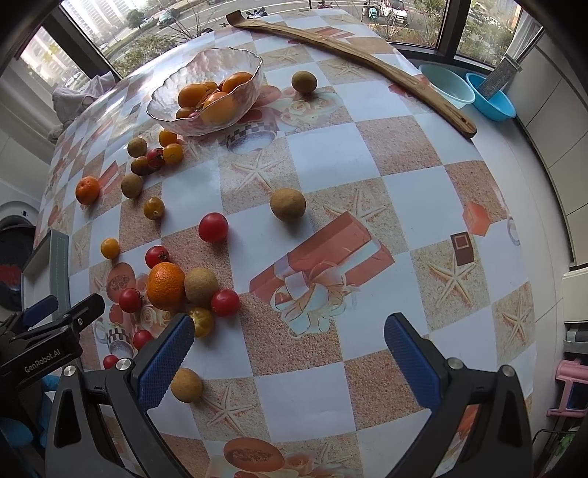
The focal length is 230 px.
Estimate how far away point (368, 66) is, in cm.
19.5
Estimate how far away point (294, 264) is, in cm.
16.1
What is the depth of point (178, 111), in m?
0.189
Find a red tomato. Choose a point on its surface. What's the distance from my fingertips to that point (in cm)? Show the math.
Where the fingertips would meet: pixel (290, 313), depth ≈ 12.9 cm
Red tomato: pixel (213, 228), depth ≈ 15.8 cm
Forward = object depth − fingertip depth = 15.8 − 12.9 = 2.9 cm
Right of the fingertips ≈ -5.6 cm
Down from the fingertips ≈ -5.3 cm
Distance = √(forward² + right² + down²) = √(2.9² + (-5.6)² + (-5.3)²) = 8.2 cm
